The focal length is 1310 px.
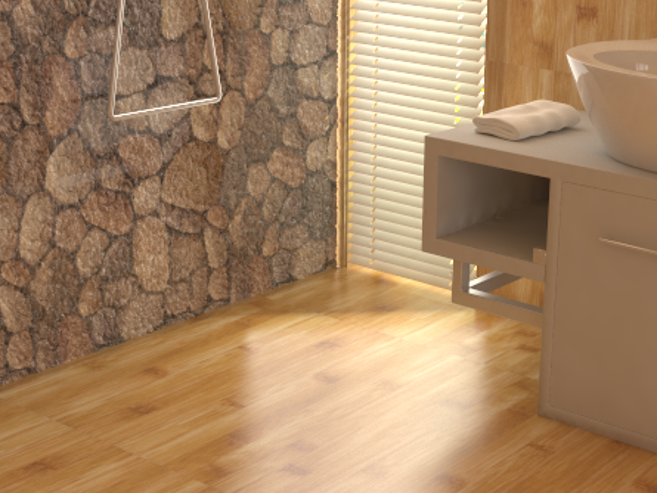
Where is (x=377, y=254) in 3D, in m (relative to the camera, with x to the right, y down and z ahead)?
(0.14, 0.02, 3.70)

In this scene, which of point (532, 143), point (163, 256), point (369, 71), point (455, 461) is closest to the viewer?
point (455, 461)

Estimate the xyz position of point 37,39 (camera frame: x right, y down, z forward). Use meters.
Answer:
(-0.60, -0.43, 2.84)

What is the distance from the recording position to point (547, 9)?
3.15 metres

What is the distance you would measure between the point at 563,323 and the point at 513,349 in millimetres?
476

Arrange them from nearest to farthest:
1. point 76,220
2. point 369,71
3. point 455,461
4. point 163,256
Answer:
point 455,461
point 76,220
point 163,256
point 369,71

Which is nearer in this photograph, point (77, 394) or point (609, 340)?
point (609, 340)

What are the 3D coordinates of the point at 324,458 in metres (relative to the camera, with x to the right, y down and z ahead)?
(-0.01, 0.42, 2.64)

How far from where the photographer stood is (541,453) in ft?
8.66

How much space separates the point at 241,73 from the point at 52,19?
22.8 inches

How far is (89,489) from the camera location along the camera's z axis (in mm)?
2529

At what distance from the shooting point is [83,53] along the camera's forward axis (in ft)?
9.62

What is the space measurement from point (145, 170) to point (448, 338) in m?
0.84

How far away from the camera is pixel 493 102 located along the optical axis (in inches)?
130

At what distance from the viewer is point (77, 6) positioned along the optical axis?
2.90 meters

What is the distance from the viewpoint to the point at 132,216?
3.13m

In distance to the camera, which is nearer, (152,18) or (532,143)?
(532,143)

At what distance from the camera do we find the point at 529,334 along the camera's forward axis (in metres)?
3.28

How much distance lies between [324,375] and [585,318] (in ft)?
2.18

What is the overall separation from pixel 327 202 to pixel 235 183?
0.37 metres

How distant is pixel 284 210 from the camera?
3.53m

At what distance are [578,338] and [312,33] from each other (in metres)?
1.21

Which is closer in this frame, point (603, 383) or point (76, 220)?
point (603, 383)
